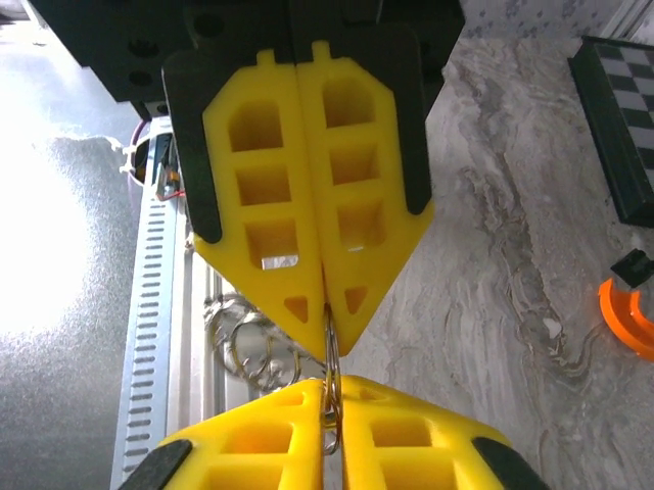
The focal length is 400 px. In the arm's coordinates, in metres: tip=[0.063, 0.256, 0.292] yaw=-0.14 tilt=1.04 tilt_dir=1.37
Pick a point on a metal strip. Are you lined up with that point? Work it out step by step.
Metal strip: pixel (144, 392)
Spot straight below the gripper: (332, 396)
Gap right in the image ≈ -0.138 m
Gap up in the image ≈ 0.067 m
Image right, in the arm's axes = (cos(yaw), sin(yaw)) = (cos(-0.14), sin(-0.14)) = (0.990, -0.140)
Image up, in the arm's axes = (-sin(yaw), cos(yaw)) = (0.140, 0.990)
Move = gap right × image right + gap up × image up = -0.138 × (0.990, -0.140) + 0.067 × (0.140, 0.990) = (-0.127, 0.086) m
Goal = tip + move = (0.063, 0.256) + (-0.127, 0.086) = (-0.064, 0.342) m
Length of the move = √((-0.127)² + 0.086²) = 0.153 m
Lined up (within 0.02 m)? 0.153 ≥ 0.02, so no
